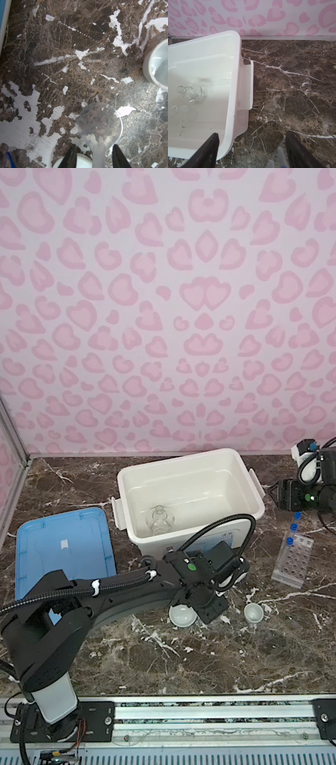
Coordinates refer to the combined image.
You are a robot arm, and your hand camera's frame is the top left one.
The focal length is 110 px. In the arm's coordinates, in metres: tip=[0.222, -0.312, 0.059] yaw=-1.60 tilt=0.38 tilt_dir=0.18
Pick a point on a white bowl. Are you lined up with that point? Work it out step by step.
White bowl: at (83, 167)
Where the gripper would land: (95, 125)
Error right in the picture: about -0.014 m
Error up in the picture: about -0.044 m
Picture right, in the arm's axes = (cos(yaw), sin(yaw)) = (cos(-1.60), sin(-1.60)) = (-0.029, -1.000)
Picture up, in the arm's axes = (-sin(yaw), cos(yaw)) = (1.000, -0.029)
Move = error right * picture right + error up * picture up = -0.014 * (-0.029, -1.000) + (-0.044) * (1.000, -0.029) = (-0.044, 0.015) m
Goal = tip + move = (0.222, -0.312) + (-0.044, 0.015) = (0.178, -0.297) m
Length of the move = sqrt((-0.044)^2 + 0.015^2) = 0.046 m
Lined up (within 0.02 m)? 0.046 >= 0.02, so no
